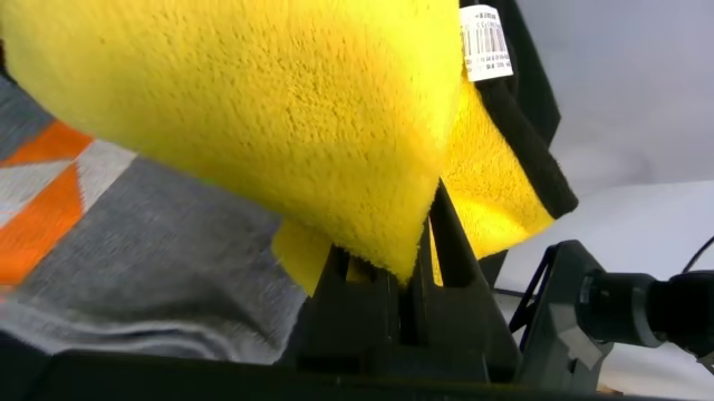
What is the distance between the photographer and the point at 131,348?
0.135m

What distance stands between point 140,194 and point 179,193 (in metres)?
0.015

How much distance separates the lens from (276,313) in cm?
16.6

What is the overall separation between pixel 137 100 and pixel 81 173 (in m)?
0.071

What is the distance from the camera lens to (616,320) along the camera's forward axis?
1.310 ft

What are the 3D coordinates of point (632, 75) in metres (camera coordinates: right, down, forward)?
(0.359, -0.158, 0.453)

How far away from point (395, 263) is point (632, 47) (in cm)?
51.1

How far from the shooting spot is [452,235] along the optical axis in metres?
0.100

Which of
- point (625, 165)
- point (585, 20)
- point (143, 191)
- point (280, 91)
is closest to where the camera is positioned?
point (280, 91)

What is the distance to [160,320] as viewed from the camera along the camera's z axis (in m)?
0.142

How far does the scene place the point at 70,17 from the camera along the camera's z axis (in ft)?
0.261

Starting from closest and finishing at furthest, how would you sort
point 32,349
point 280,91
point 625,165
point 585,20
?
point 280,91
point 32,349
point 585,20
point 625,165

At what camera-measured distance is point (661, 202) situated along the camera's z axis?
557 millimetres

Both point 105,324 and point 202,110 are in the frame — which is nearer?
point 202,110

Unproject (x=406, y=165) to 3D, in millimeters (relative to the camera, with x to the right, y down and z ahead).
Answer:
(14, -8, 91)

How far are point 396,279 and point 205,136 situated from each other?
6.0 cm

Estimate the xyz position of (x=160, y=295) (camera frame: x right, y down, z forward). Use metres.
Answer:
(-0.076, 0.039, 0.143)

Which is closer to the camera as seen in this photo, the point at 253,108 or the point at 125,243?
the point at 253,108

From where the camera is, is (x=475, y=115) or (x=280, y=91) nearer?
(x=280, y=91)

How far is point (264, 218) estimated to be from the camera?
171 mm

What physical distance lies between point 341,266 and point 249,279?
0.276 feet

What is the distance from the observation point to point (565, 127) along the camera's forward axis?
0.545 m

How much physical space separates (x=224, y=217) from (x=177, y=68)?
0.295ft
